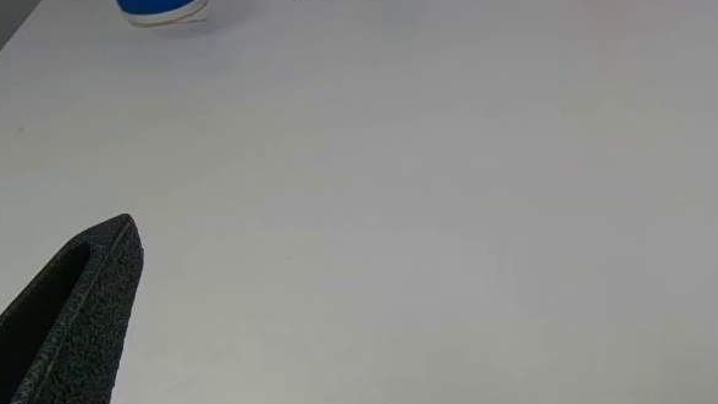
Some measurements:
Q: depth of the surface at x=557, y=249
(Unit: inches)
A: 12.1 inches.
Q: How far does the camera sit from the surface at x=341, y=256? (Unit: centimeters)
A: 32.2 centimeters.
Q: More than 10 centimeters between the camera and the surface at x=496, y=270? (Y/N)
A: Y.
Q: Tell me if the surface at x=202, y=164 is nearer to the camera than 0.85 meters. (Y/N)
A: Y.
